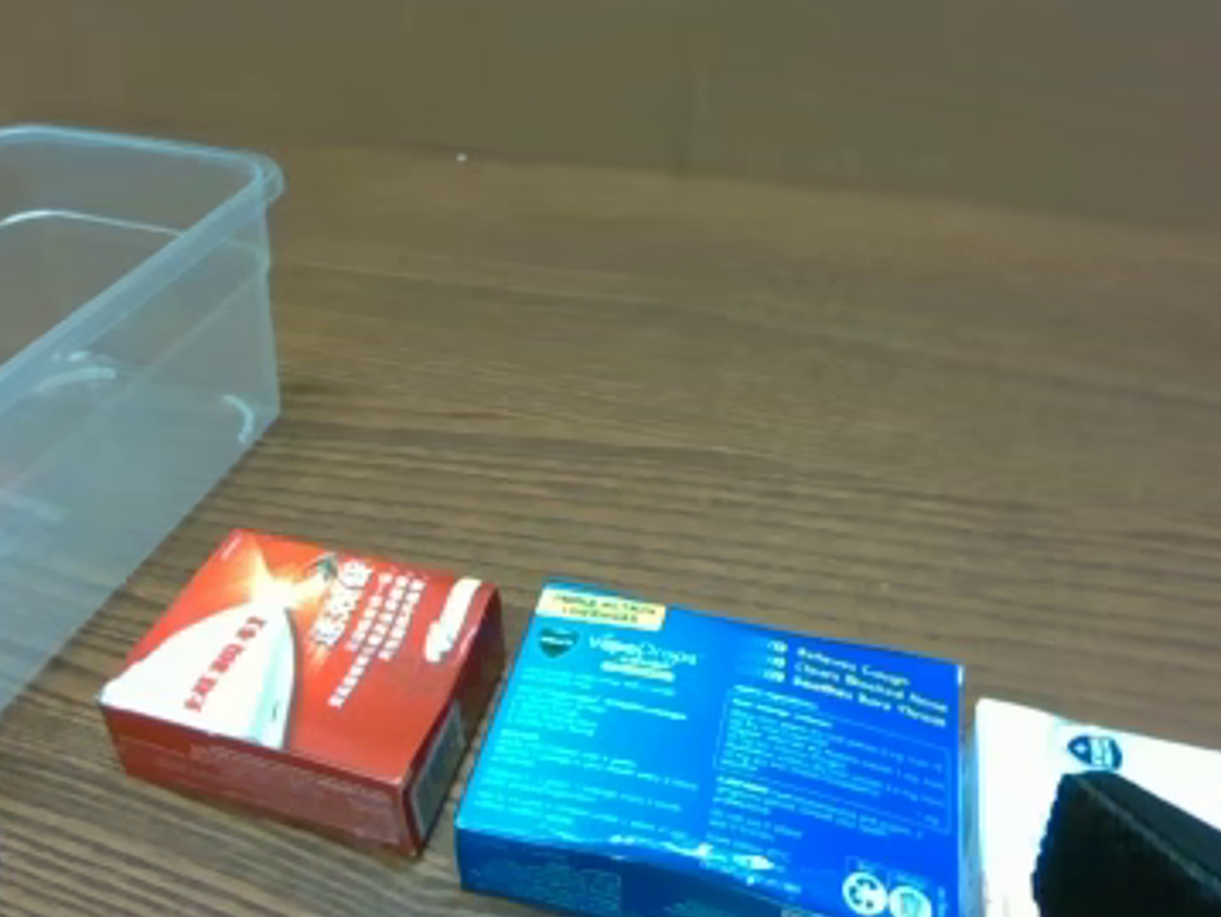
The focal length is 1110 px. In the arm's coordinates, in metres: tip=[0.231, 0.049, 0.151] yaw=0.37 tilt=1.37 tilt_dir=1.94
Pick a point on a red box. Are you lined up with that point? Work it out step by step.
Red box: at (308, 683)
Going straight down, the gripper lands: below the image
Error right in the image ~ -0.050 m
Error up in the image ~ 0.134 m
Image right, in the arm's axes = (cos(yaw), sin(yaw)) = (cos(0.37), sin(0.37)) = (0.932, 0.362)
Image up, in the arm's axes = (-sin(yaw), cos(yaw)) = (-0.362, 0.932)
Move = error right * image right + error up * image up = -0.050 * (0.932, 0.362) + 0.134 * (-0.362, 0.932) = (-0.095, 0.107) m
New position = tip + move = (0.231, 0.049) + (-0.095, 0.107) = (0.136, 0.156) m
Distance to move = sqrt((-0.095)**2 + 0.107**2) = 0.143 m
Lined up (within 0.02 m)? 0.143 >= 0.02, so no
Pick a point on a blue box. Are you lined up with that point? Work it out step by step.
Blue box: at (714, 785)
Going straight down, the gripper lands: below the image
Error right in the image ~ 0.049 m
Error up in the image ~ 0.101 m
Image right, in the arm's axes = (cos(yaw), sin(yaw)) = (cos(0.37), sin(0.37)) = (0.932, 0.362)
Image up, in the arm's axes = (-sin(yaw), cos(yaw)) = (-0.362, 0.932)
Move = error right * image right + error up * image up = 0.049 * (0.932, 0.362) + 0.101 * (-0.362, 0.932) = (0.009, 0.112) m
New position = tip + move = (0.231, 0.049) + (0.009, 0.112) = (0.240, 0.161) m
Distance to move = sqrt(0.009**2 + 0.112**2) = 0.112 m
Lined up (within 0.02 m)? 0.112 >= 0.02, so no
